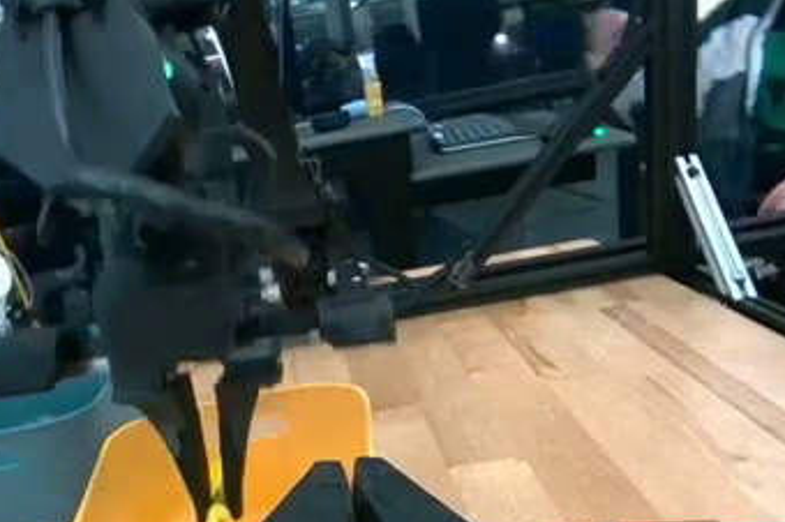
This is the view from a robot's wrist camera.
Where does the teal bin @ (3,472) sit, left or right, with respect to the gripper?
It's left for the teal bin @ (3,472).

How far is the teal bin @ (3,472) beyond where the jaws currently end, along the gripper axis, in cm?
Around 31.4 cm to go.

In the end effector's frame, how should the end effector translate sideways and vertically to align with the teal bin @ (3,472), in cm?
It's 18.5 cm left and 16.6 cm down.

